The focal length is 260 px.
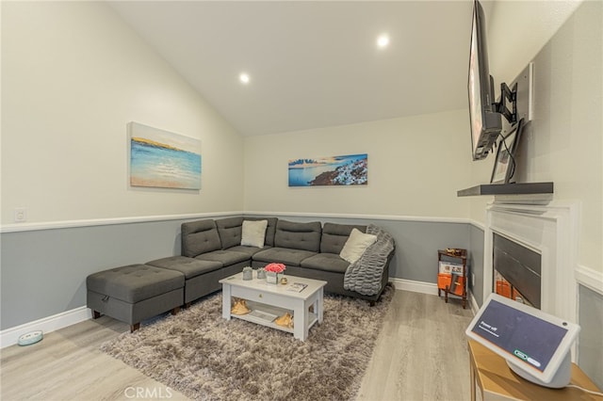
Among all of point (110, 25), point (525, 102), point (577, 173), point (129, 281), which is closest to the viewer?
point (577, 173)

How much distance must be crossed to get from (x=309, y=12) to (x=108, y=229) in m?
3.08

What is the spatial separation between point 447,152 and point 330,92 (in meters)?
1.73

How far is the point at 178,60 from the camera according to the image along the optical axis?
3441 mm

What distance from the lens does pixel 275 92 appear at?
3.72 meters

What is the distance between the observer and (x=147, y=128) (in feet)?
10.5

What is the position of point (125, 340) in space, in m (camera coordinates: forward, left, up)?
(2.21, 1.48, -1.18)

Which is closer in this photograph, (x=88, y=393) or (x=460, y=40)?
(x=88, y=393)

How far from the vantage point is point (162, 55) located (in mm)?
3387

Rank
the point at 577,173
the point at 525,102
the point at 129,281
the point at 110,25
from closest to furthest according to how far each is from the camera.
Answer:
1. the point at 577,173
2. the point at 525,102
3. the point at 129,281
4. the point at 110,25

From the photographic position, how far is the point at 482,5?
2.28m

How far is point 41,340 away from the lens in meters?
2.24

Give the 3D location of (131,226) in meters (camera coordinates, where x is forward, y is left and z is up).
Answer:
(3.06, 1.99, -0.30)

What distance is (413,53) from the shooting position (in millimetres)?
2783

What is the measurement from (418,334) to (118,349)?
254cm

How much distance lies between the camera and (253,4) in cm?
259

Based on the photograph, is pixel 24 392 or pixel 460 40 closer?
pixel 24 392

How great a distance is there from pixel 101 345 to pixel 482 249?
348 cm

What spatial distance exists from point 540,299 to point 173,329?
2645 millimetres

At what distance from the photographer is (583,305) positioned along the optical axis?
0.91m

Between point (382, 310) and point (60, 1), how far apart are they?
4.42 metres

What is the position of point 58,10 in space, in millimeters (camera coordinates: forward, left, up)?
(2451, 2275, 1780)
